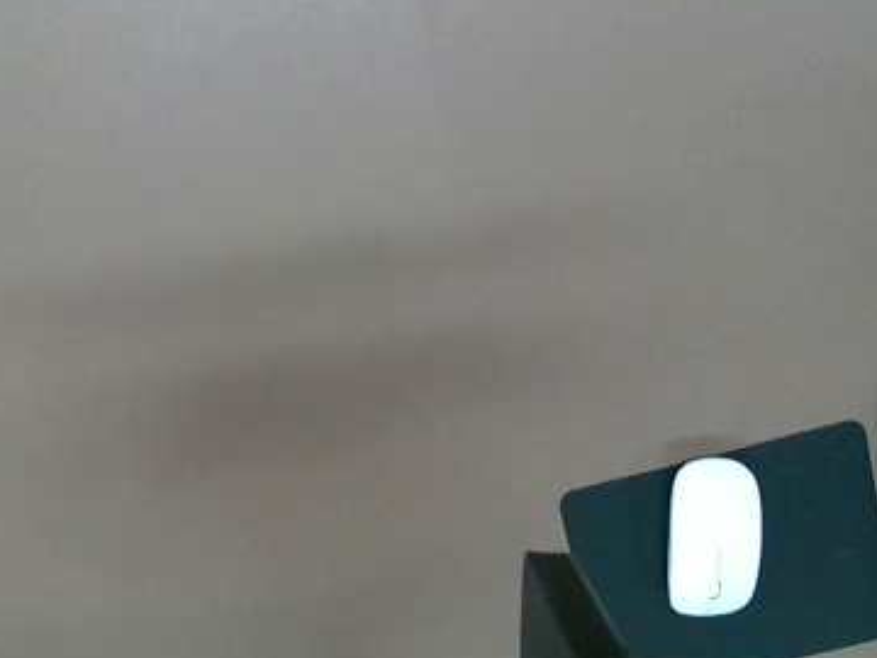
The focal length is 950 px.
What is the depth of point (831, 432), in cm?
61.4
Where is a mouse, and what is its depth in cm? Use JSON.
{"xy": [717, 500], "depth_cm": 61.0}
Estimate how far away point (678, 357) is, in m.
0.608
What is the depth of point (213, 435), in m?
0.620
